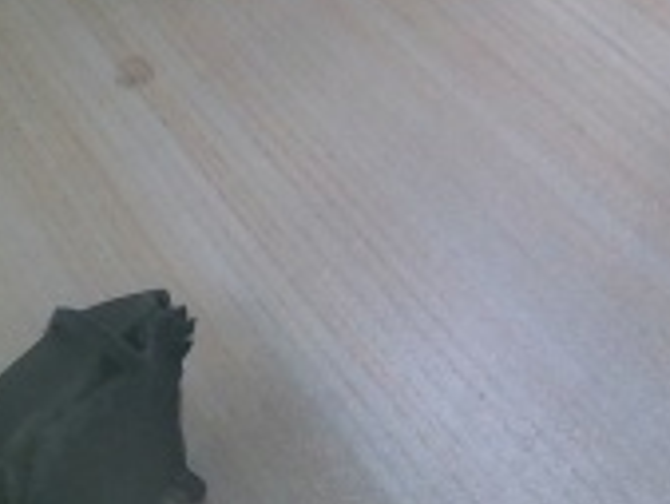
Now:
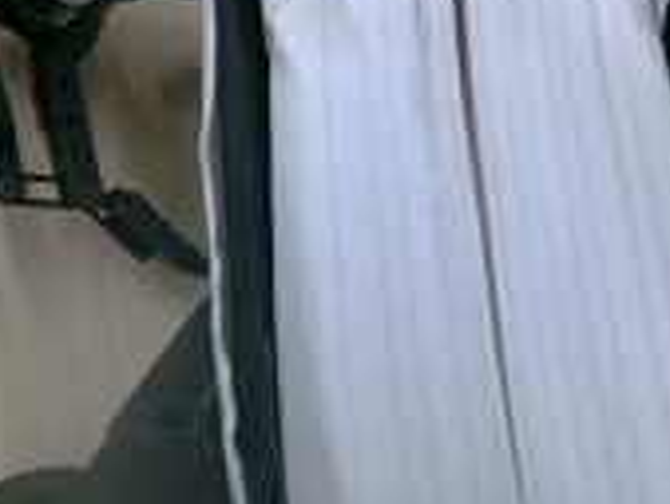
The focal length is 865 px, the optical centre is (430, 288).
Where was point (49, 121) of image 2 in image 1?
out of view
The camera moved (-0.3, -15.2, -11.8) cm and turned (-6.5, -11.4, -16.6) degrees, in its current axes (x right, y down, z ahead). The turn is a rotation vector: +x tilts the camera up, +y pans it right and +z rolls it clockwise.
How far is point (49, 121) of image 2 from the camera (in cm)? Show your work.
Same point in image 1: out of view, so can't triangulate
Depth ≈ 25.9 cm
